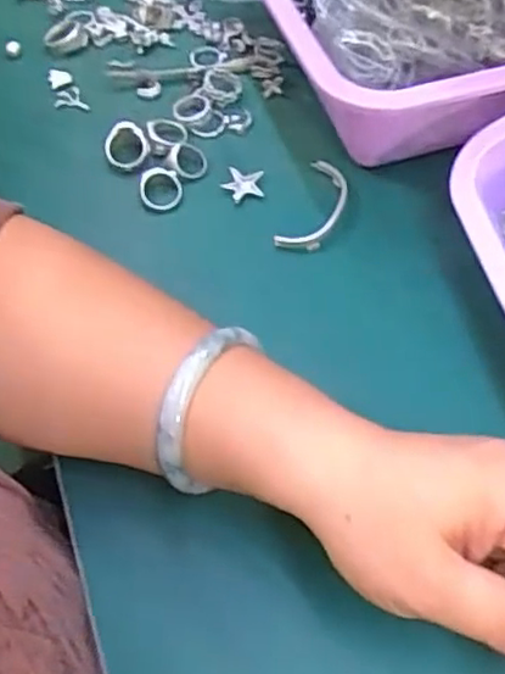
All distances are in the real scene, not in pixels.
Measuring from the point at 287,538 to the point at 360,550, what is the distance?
0.078m

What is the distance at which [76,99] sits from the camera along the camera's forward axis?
458 millimetres

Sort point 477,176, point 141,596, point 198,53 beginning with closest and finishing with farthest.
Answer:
point 141,596, point 477,176, point 198,53

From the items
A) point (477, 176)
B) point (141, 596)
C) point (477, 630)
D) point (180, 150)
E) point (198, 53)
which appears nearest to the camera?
point (477, 630)

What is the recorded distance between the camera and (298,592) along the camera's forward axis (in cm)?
32.0

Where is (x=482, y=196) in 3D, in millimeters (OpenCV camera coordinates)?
(115, -70, 367)

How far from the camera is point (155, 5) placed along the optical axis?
49.9 cm

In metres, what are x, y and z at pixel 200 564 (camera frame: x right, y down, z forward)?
(-0.021, 0.094, 0.323)

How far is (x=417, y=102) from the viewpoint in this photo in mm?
351

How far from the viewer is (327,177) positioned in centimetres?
42.6

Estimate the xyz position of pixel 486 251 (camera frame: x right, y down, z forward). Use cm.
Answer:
(11.1, -4.0, 35.0)

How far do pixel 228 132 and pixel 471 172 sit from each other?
6.10 inches

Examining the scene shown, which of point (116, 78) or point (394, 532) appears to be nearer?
point (394, 532)

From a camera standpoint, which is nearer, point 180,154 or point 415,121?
point 415,121

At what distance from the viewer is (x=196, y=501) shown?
331 mm

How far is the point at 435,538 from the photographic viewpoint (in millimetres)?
245

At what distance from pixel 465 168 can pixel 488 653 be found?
21.7 cm

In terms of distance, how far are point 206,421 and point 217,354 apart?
0.028m

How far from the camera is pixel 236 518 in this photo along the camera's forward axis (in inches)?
13.01

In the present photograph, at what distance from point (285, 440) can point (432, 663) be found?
4.42 inches

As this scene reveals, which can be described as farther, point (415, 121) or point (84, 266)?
point (415, 121)

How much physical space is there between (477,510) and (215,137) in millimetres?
286

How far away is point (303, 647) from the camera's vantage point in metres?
0.311
